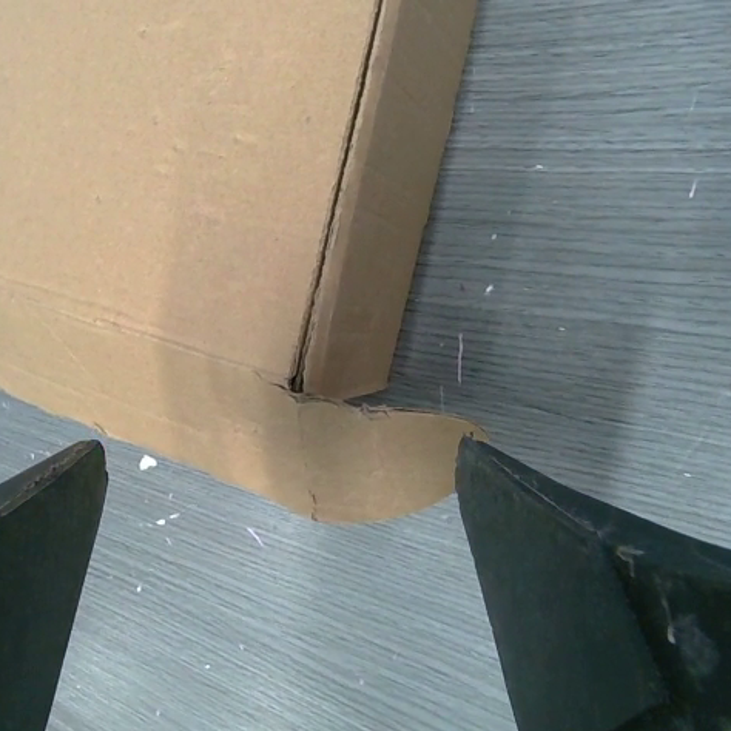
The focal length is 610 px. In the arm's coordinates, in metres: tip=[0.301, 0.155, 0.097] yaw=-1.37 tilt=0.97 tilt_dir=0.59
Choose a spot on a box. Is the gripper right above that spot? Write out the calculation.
Box: at (142, 215)
Where the gripper would land: (318, 440)
Offset right in the picture ≈ -0.058 m
Offset up in the picture ≈ 0.069 m
Picture right, in the arm's axes = (cos(yaw), sin(yaw)) = (cos(-1.37), sin(-1.37)) = (0.199, -0.980)
Picture up, in the arm's axes = (-sin(yaw), cos(yaw)) = (0.980, 0.199)
Move = offset right × picture right + offset up × picture up = -0.058 × (0.199, -0.980) + 0.069 × (0.980, 0.199) = (0.056, 0.071) m
Target = tip + move = (0.301, 0.155) + (0.056, 0.071) = (0.357, 0.226) m
Distance to move = √(0.056² + 0.071²) = 0.090 m
Lined up (within 0.02 m)? 0.090 ≥ 0.02, so no
